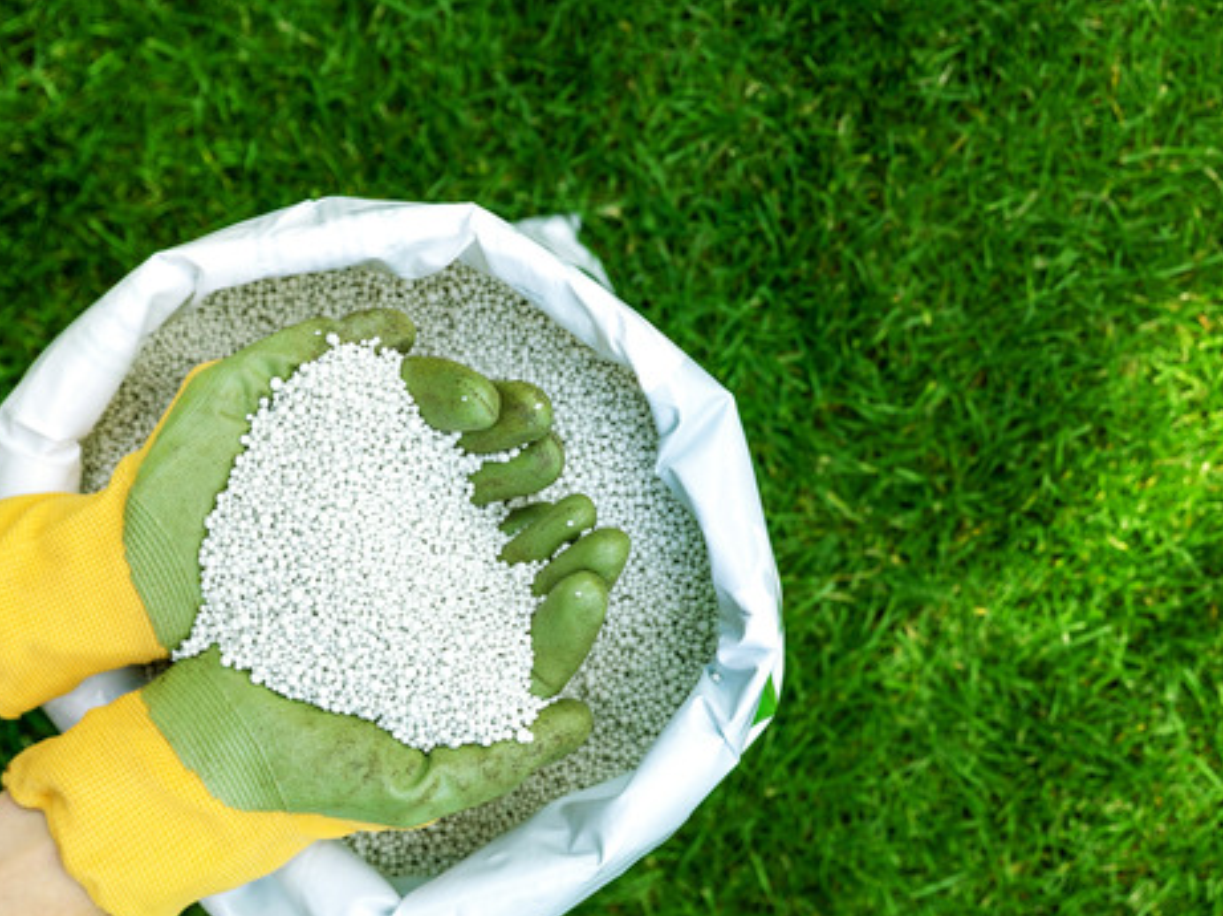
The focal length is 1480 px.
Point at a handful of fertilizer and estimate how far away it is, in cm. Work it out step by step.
Location: (391, 558)
Edges: (248, 436), (561, 686)
Span in the image = √((561 − 248)² + (686 − 436)²) = 401 px
Real span ≈ 14.4 cm
Distance = focal length × real span / span in the image = 1480 × 14.4 / 401 = 53.1 cm
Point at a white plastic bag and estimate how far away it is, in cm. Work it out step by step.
Location: (577, 829)
Edges: (298, 208), (561, 909)
Span in the image = √((561 − 298)² + (909 − 208)²) = 749 px
Real span ≈ 27.5 cm
Distance = focal length × real span / span in the image = 1480 × 27.5 / 749 = 54.3 cm
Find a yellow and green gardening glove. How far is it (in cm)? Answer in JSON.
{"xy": [160, 503], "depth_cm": 52.3}
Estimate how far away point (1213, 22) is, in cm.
67.9
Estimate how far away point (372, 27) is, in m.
0.663
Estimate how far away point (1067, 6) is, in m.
0.671
